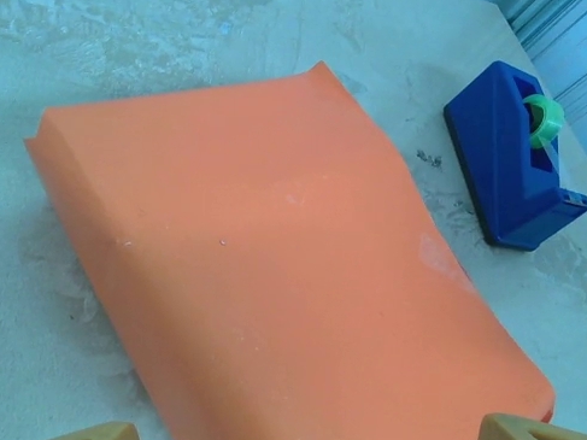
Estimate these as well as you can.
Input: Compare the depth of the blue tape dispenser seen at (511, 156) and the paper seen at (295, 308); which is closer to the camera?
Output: the paper
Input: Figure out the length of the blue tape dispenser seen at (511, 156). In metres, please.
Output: 0.159 m
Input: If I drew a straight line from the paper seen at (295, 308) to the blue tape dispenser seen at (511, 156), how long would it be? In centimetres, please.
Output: 28.9 cm
